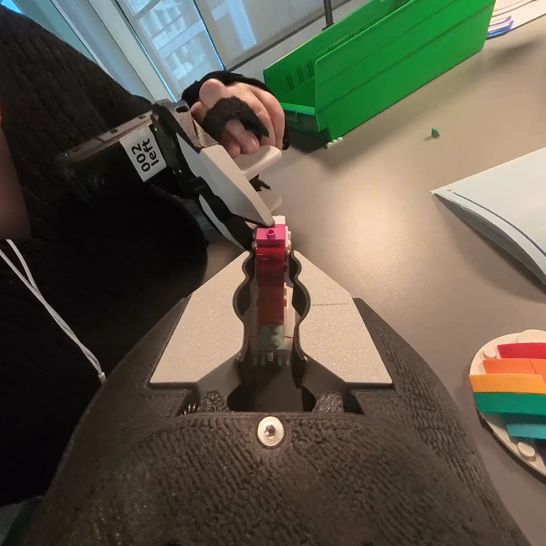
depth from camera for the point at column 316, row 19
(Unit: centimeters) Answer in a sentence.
Measured from the camera, the point at column 316, row 19 is 203.8 cm away.

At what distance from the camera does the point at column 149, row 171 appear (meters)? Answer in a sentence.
The point at column 149, row 171 appears at a camera distance of 0.216 m.

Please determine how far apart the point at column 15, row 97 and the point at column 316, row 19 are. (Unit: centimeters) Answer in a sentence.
The point at column 316, row 19 lies at a distance from the point at column 15, row 97 of about 288.3 cm.

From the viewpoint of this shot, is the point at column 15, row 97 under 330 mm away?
yes

